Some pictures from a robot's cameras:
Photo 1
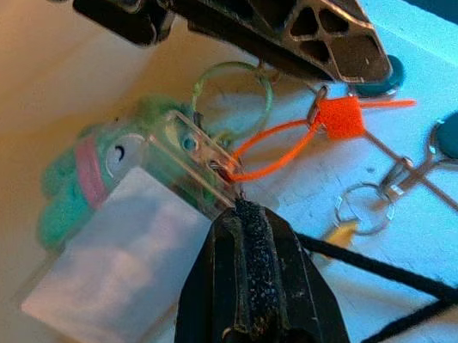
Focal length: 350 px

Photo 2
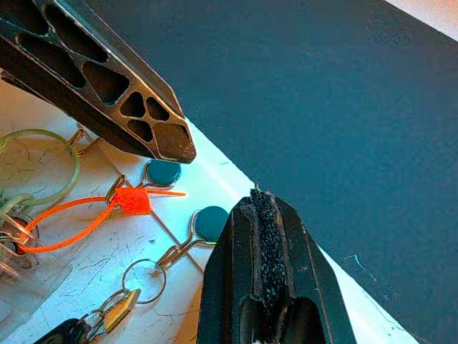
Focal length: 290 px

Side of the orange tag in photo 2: left.
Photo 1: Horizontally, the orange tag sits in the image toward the right.
